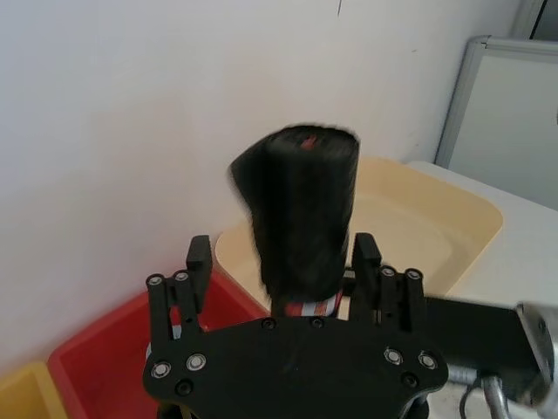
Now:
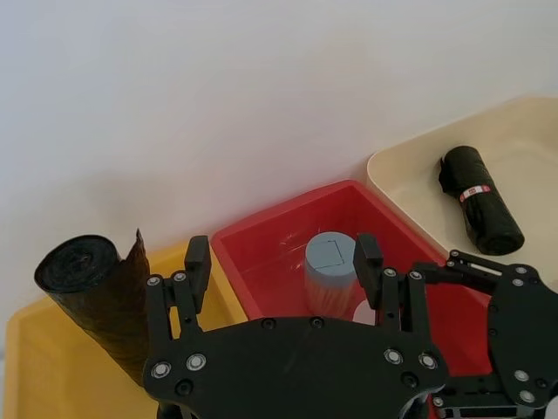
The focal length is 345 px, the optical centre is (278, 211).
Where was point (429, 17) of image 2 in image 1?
[242, 114]
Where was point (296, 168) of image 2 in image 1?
[140, 263]
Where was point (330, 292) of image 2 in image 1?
hidden
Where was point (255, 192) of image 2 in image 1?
[98, 296]
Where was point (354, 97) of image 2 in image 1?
[186, 189]
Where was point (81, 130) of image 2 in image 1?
out of view
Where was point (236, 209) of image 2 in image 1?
[78, 318]
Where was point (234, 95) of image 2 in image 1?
[45, 213]
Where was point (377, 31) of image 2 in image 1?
[193, 133]
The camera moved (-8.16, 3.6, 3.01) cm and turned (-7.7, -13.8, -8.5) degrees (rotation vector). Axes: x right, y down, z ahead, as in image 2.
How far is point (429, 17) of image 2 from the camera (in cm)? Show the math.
Same point in image 1: (242, 114)
Lens distortion: small
Corrected for the turn = (242, 114) rotated by (7.7, 13.8, 8.5) degrees = (345, 62)
Shift in x = 345 - 429 = -84 px
Pixels from centre = 345 - 278 = 67 px
Depth = (focal length × move right - pixels from centre × move ahead) / shift = (345 × (-8.16) - 67 × 3.01) / (-84) = (-2815.2 - 201.67) / (-84) = -3016.87 / (-84) = 35.9 cm
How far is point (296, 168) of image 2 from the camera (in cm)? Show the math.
Same point in image 1: (140, 263)
Lens distortion: small
Corrected for the turn = (140, 263) rotated by (7.7, 13.8, 8.5) degrees = (228, 201)
Shift in x = 228 - 296 = -68 px
Pixels from centre = 228 - 278 = -50 px
Depth = (focal length × move right - pixels from centre × move ahead) / shift = (345 × (-8.16) - (-50) × 3.01) / (-68) = (-2815.2 - (-150.5)) / (-68) = -2664.7 / (-68) = 39.2 cm
